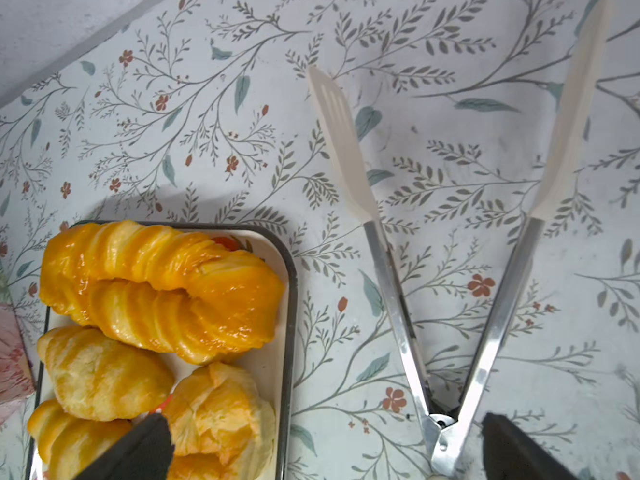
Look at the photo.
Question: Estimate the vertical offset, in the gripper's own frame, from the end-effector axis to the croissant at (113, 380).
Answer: Down 11.0 cm

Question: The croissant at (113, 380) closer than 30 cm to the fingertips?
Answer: Yep

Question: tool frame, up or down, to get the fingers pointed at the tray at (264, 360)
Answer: Down

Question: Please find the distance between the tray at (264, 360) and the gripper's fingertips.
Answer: 16.4 cm

